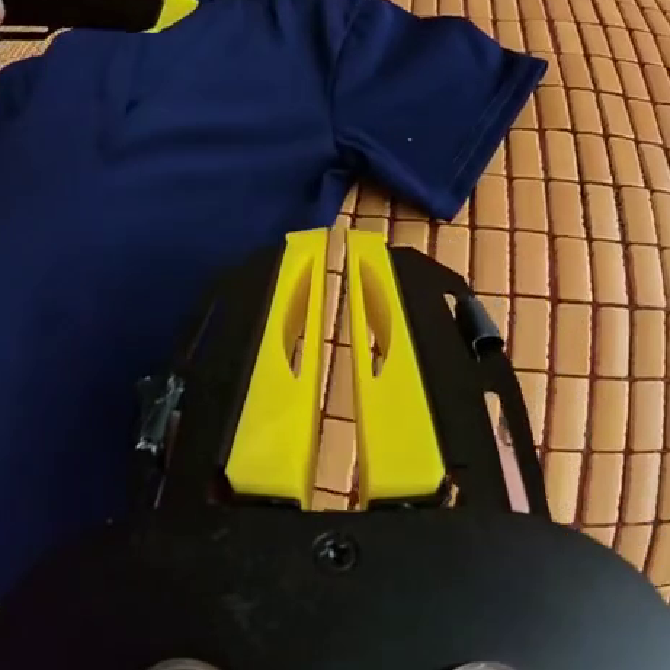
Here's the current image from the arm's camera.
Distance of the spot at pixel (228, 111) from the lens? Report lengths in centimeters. The camera is 25.2 centimeters from the spot at pixel (228, 111).
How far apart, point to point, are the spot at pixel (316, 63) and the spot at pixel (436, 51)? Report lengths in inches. The distance is about 3.4 inches.
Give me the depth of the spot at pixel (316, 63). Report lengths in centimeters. Somewhere near 24.2 centimeters.
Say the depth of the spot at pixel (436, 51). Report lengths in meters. The depth is 0.216 meters.
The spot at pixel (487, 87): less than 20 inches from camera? yes
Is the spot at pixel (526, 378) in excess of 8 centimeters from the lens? yes
